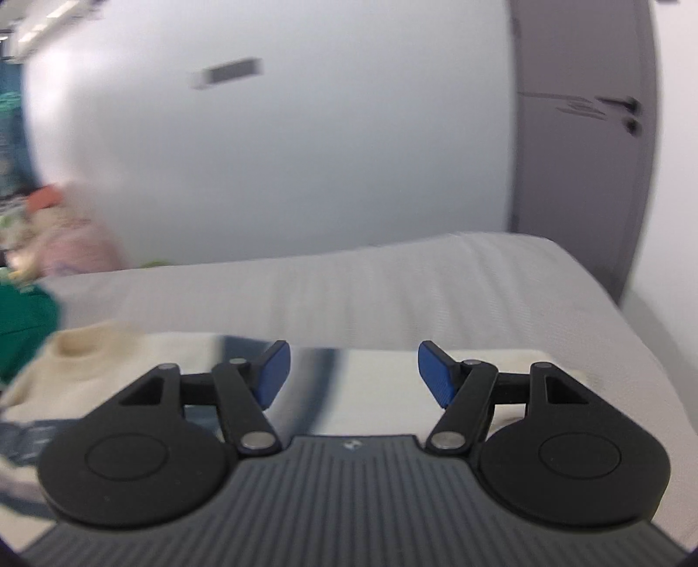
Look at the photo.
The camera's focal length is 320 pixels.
Tell me the distance from the viewpoint to the spot at pixel (254,36). Reply in plain English.
=> 109.3 cm from the camera.
Tell me the distance from the viewpoint to the spot at pixel (226,108). Reply in plain English.
=> 123.1 cm from the camera.
Tell me the distance from the viewpoint to the spot at pixel (332,160). Reply in plain English.
=> 136.0 cm from the camera.
Tell me the distance from the viewpoint to the spot at pixel (91,184). Reply in plain English.
=> 130.1 cm from the camera.
Tell me the distance from the viewpoint to the spot at pixel (623,277). Reply in plain English.
=> 66.4 cm from the camera.
Tell me the distance from the viewpoint to the spot at pixel (96,390). Reply in plain English.
=> 33.2 cm from the camera.
depth from camera for the spot at pixel (531,320)
Reply in plain English.
=> Approximately 40.8 cm.
